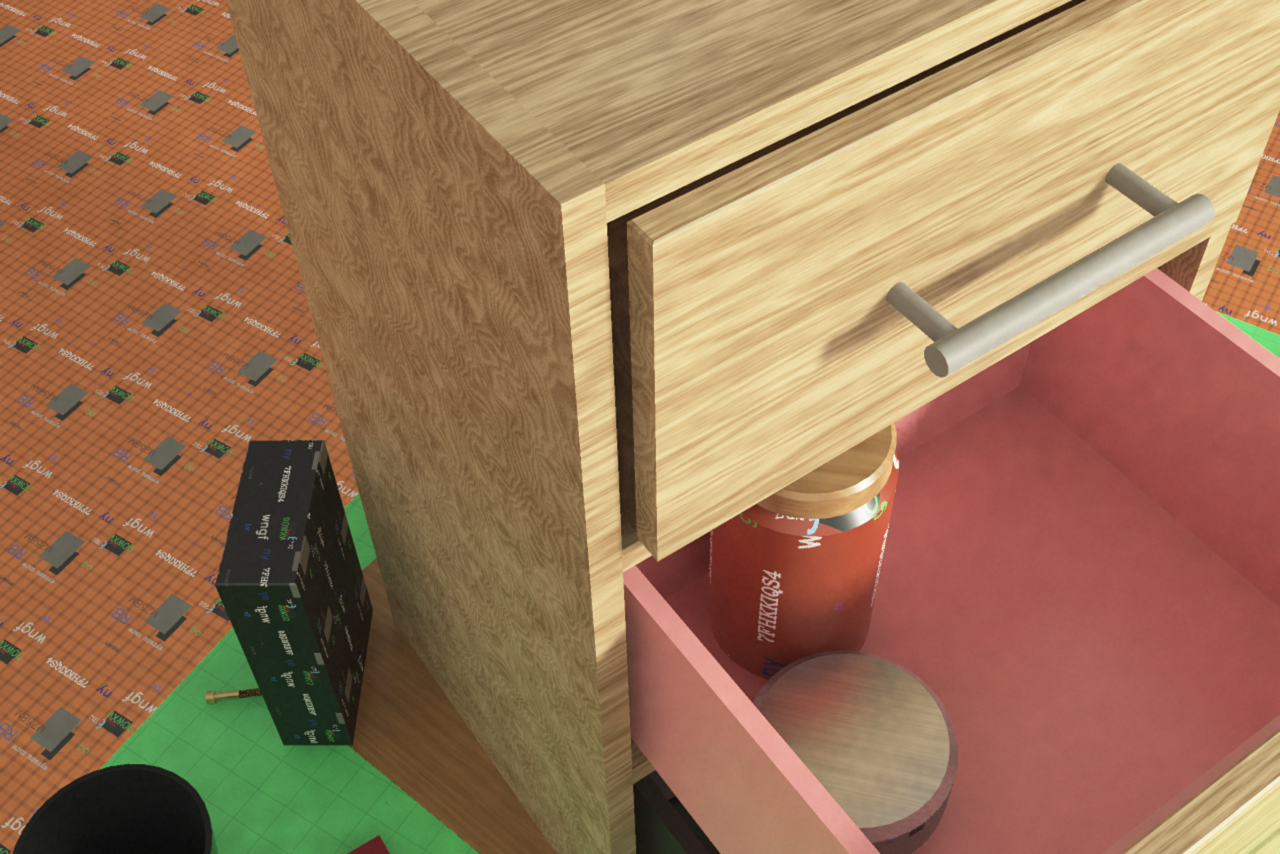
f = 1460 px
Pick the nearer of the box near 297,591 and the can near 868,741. the can
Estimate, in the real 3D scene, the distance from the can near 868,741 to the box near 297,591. 28.5 cm
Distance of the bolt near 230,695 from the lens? 83.5 cm
